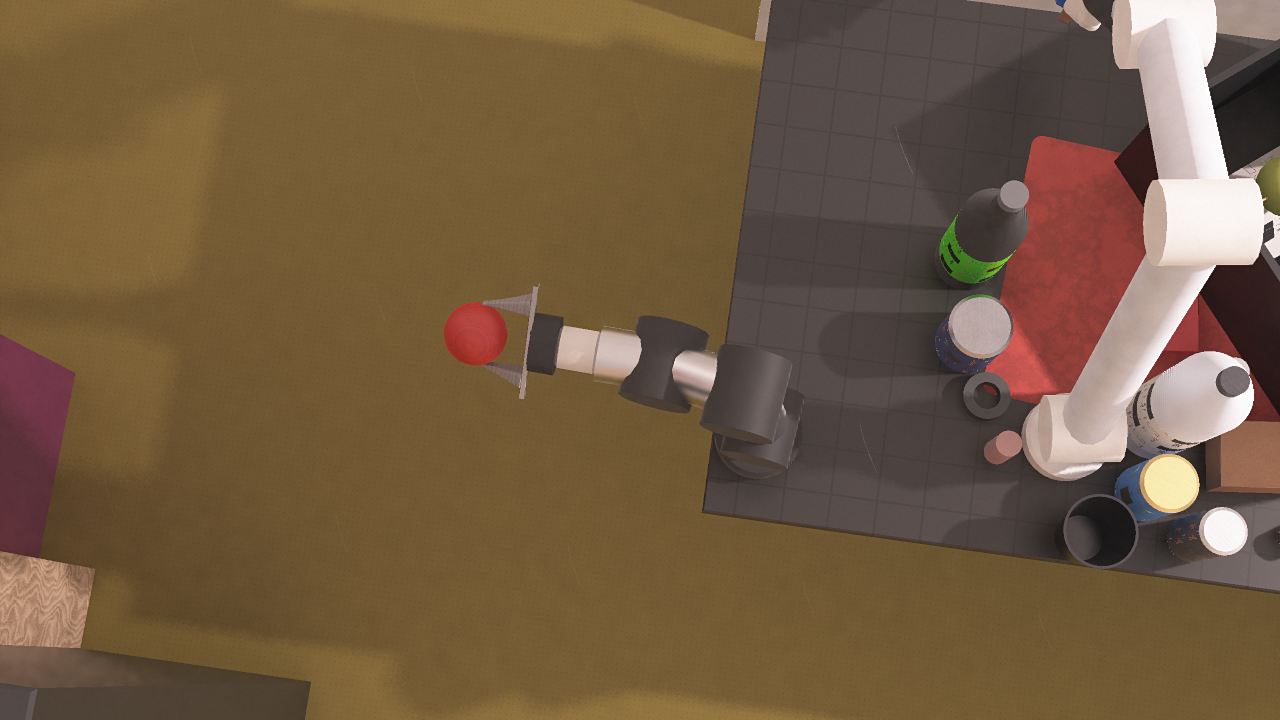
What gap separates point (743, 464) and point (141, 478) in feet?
3.593

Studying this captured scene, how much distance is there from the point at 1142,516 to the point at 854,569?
706mm

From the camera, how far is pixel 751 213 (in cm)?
219.5

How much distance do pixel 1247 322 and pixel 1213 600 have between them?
762mm

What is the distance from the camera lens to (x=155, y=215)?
283.1cm

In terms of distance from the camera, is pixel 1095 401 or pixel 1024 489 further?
pixel 1024 489

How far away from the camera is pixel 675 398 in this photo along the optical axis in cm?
188.1

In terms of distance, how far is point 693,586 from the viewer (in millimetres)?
2726

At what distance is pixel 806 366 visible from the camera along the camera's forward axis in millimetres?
2163

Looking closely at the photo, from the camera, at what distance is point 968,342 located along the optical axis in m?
2.054

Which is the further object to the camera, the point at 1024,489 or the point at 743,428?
the point at 1024,489

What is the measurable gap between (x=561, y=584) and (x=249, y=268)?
2.259 ft

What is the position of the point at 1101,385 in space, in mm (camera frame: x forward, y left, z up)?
(1879, -477, -26)

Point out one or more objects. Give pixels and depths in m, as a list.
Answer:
- can (1207, 535): 1.991 m
- bottle (1188, 405): 1.899 m

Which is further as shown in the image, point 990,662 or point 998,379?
point 990,662

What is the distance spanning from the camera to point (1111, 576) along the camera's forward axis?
2723 millimetres

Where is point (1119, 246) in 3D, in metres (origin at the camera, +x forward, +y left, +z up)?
(2.184, -0.576, 0.136)

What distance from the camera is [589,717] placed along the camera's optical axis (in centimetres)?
269.5
